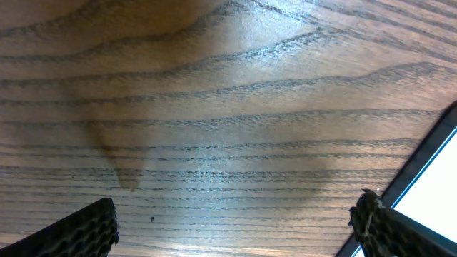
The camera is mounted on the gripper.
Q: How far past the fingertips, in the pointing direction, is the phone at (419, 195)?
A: approx. 26 millimetres
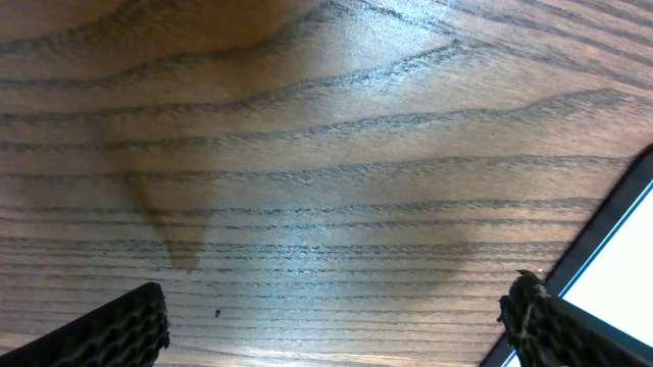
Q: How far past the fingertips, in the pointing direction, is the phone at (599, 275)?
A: approx. 26 millimetres
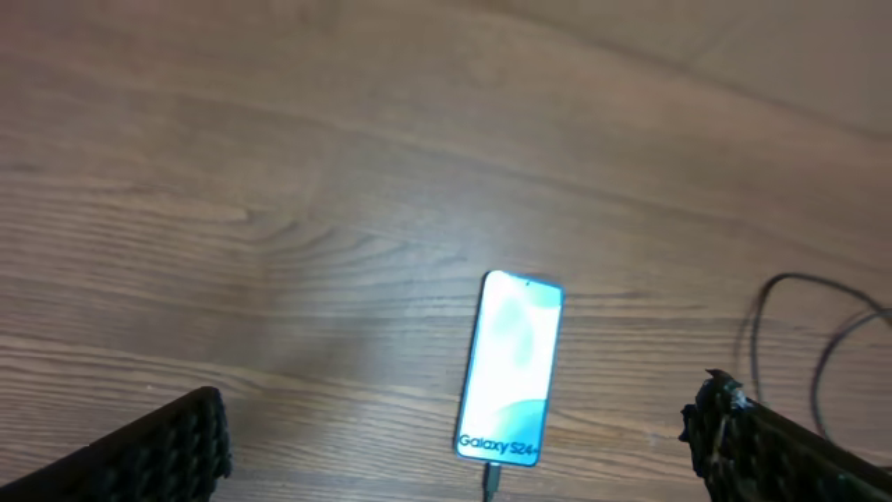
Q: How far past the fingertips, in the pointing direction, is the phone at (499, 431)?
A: approx. 204 millimetres
